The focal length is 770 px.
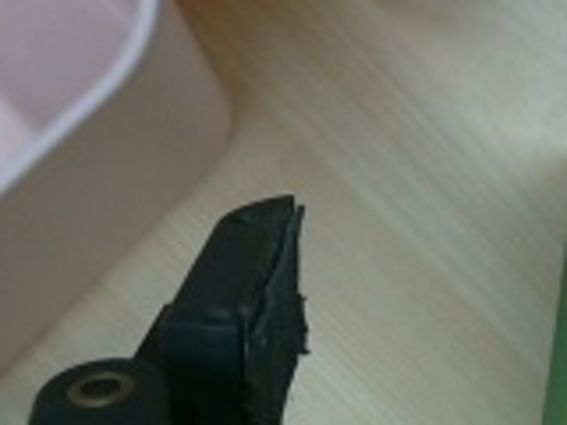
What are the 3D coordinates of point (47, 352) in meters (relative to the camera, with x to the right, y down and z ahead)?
(-0.076, 0.046, 0.265)

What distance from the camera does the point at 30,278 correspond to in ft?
0.647

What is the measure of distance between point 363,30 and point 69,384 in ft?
0.702

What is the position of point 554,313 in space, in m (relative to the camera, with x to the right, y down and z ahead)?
(0.092, 0.034, 0.252)

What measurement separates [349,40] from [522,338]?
118 mm

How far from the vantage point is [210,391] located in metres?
0.075

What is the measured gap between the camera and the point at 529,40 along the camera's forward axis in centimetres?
26.0

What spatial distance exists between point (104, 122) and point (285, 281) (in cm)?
7.2

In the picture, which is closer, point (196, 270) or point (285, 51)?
point (196, 270)

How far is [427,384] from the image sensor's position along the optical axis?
9.98 inches

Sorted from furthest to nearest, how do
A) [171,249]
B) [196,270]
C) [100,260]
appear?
[171,249]
[100,260]
[196,270]

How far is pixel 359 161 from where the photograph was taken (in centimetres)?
26.1

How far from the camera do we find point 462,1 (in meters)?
0.263

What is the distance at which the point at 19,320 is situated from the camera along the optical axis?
0.738ft

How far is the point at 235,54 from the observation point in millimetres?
268

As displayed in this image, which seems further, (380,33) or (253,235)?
(380,33)

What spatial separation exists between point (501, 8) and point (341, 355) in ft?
0.433

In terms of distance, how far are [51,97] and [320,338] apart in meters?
0.122

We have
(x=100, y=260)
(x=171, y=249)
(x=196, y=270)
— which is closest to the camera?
(x=196, y=270)

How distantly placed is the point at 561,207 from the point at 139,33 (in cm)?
17.0

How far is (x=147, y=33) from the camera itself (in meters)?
0.138

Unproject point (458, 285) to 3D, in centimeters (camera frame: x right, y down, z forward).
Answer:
(6.0, 2.5, 25.5)

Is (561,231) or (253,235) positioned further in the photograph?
(561,231)
